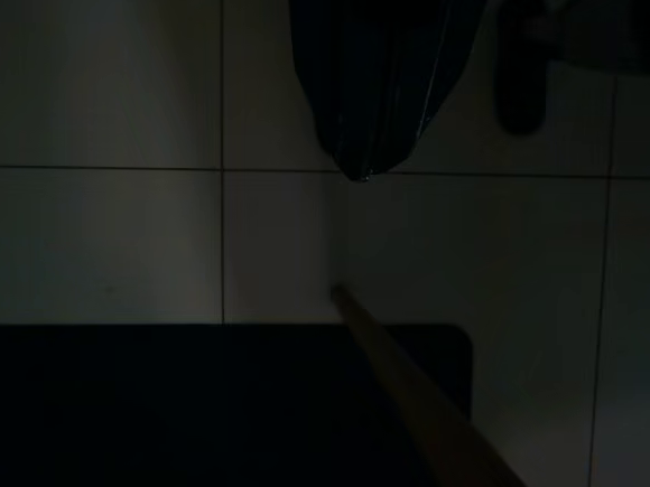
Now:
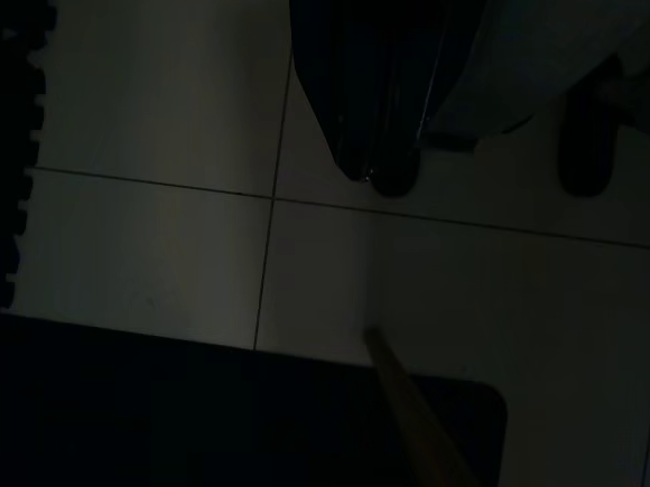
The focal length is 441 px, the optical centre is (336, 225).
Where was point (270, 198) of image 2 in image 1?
[219, 170]
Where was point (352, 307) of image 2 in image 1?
[315, 268]
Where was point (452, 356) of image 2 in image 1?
[416, 302]
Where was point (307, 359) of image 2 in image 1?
[277, 326]
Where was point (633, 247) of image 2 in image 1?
[570, 178]
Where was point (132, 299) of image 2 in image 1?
[88, 292]
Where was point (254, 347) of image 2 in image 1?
[223, 320]
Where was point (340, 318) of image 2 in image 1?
[304, 281]
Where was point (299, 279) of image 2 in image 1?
[259, 248]
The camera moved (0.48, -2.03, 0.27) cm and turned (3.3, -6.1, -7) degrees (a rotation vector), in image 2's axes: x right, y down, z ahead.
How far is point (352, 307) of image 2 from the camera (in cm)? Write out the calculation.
In image 1: (315, 268)
Lens distortion: small
Corrected for the turn = (315, 268) rotated by (-3.3, 6.1, 7) degrees = (355, 294)
Shift in y = 294 - 307 = -13 px
Pixels from centre = 294 - 225 = 69 px
Depth = (focal length · move down - pixels from centre · move ahead) / shift = (441 · (-2.03) - 69 · 0.27) / (-13) = (-895.23 - 18.63) / (-13) = -913.86 / (-13) = 70.3 cm
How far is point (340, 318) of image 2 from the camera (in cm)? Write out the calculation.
In image 1: (304, 281)
Lens distortion: small
Corrected for the turn = (304, 281) rotated by (-3.3, 6.1, 7) degrees = (343, 305)
Shift in y = 305 - 318 = -13 px
Pixels from centre = 305 - 225 = 80 px
Depth = (focal length · move down - pixels from centre · move ahead) / shift = (441 · (-2.03) - 80 · 0.27) / (-13) = (-895.23 - 21.6) / (-13) = -916.83 / (-13) = 70.5 cm
